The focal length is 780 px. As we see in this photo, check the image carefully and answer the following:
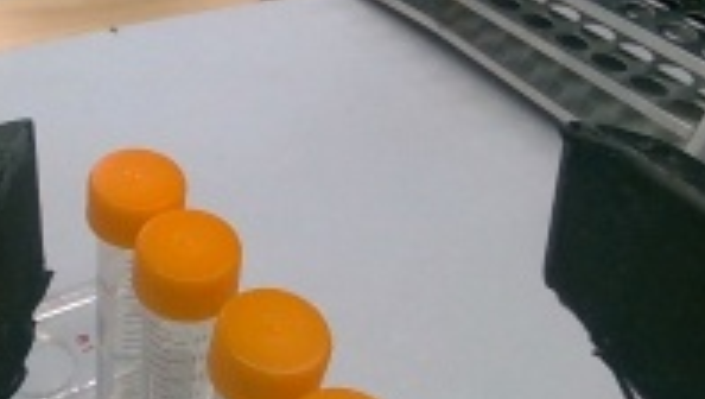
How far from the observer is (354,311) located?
0.310 m

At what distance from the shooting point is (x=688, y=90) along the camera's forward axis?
389mm

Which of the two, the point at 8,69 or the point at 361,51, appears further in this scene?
the point at 361,51

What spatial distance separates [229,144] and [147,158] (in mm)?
213

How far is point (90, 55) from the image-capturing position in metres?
0.404

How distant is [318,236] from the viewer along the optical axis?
0.336 metres

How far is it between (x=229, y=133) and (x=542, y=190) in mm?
155

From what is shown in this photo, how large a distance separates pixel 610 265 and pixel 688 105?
0.324m

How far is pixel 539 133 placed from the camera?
0.437 m

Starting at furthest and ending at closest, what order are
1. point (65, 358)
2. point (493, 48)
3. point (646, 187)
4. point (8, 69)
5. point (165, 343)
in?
point (493, 48) > point (8, 69) > point (65, 358) > point (165, 343) > point (646, 187)

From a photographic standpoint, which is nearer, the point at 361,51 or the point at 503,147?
the point at 503,147

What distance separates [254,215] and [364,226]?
0.161 ft

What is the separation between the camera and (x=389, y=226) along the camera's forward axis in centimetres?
35.2

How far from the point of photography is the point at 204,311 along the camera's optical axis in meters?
0.145

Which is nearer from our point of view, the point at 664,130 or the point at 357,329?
the point at 357,329

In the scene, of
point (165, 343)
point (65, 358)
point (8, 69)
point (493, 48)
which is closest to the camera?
point (165, 343)

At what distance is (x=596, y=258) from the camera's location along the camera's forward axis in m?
0.100

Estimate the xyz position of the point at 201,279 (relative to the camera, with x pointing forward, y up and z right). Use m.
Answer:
(0.142, -0.015, -0.028)

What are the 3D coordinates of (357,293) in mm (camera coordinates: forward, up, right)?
(317, -37, 1)

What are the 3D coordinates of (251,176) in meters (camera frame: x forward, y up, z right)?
(0.358, 0.011, -0.048)

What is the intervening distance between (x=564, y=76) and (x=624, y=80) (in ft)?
0.120

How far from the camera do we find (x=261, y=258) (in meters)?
0.320

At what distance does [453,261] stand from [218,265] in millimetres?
212
